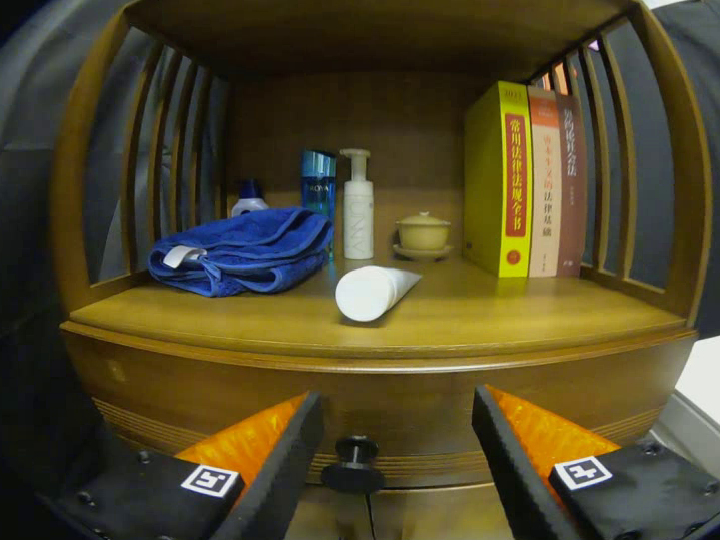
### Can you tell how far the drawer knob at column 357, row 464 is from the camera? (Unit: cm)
The drawer knob at column 357, row 464 sits about 15.9 cm away.

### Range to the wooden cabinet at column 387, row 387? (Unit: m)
Looks like 0.175 m.

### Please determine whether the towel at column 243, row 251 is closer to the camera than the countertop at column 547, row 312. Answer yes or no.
No.

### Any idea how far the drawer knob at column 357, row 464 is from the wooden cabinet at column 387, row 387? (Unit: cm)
It comes to 5.8 cm.

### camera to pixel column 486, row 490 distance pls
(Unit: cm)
Looks like 19.0 cm.

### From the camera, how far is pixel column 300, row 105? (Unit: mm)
Maybe 517 mm.

